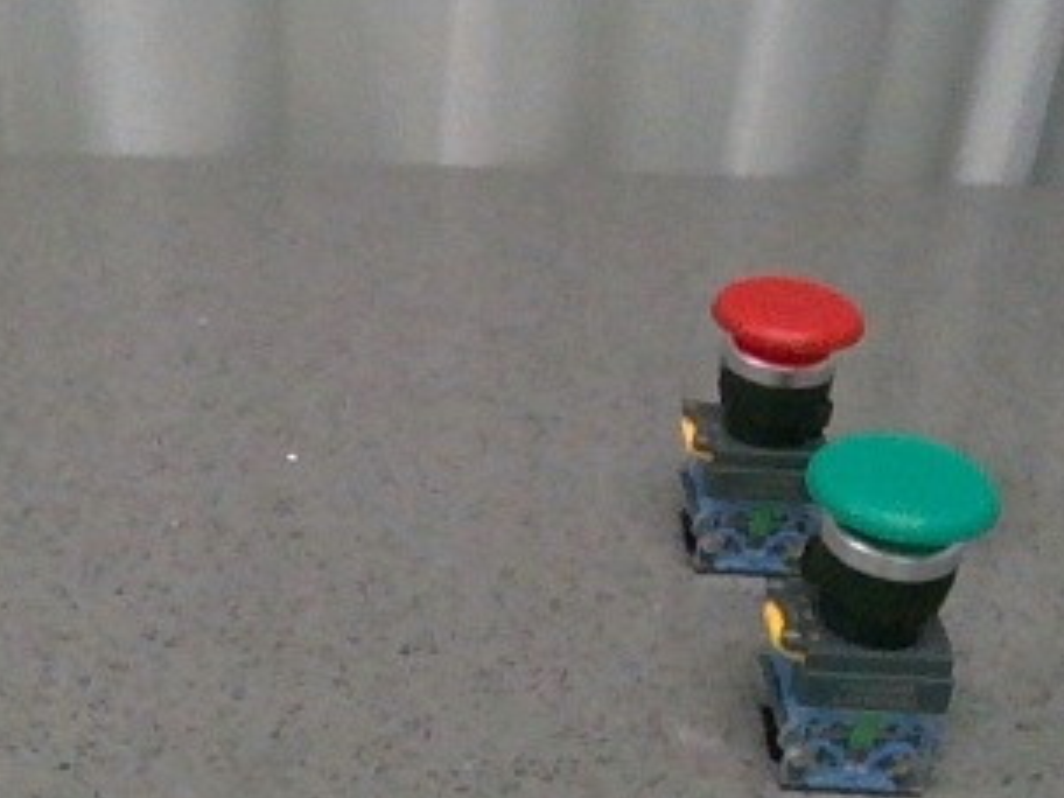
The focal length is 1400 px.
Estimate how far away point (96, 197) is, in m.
0.62
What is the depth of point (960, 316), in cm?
53.1
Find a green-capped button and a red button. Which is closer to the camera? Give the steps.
Green-capped button: pixel (894, 488), depth ≈ 27.1 cm
Red button: pixel (785, 320), depth ≈ 35.0 cm
Compare the depths: 27.1 < 35.0
Closer: green-capped button
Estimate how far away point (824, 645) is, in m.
0.28
